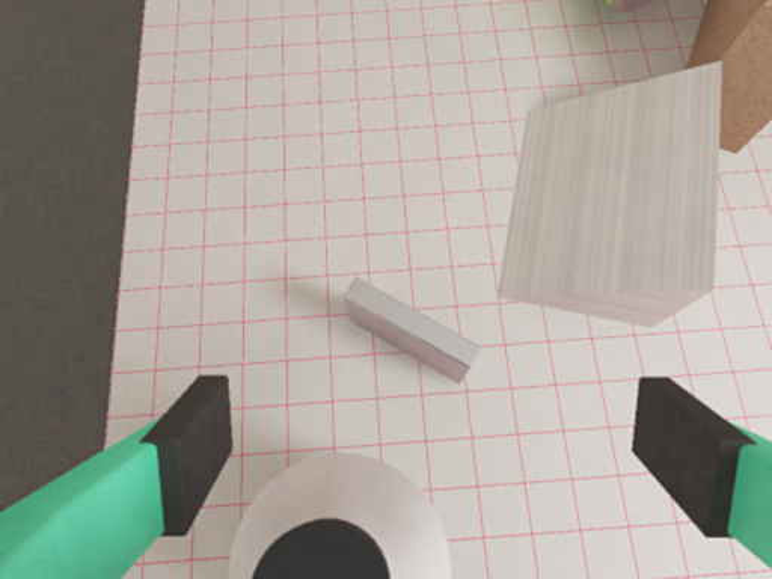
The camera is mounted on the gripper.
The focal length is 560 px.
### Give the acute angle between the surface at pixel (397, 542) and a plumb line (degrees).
Approximately 32°.

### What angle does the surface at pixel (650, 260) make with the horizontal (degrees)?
Approximately 37°.

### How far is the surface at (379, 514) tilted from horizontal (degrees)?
Approximately 58°.

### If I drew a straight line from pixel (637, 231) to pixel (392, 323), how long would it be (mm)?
Approximately 121 mm.

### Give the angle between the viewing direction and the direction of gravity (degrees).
Approximately 19°.

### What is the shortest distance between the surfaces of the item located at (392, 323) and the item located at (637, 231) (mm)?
Approximately 39 mm.

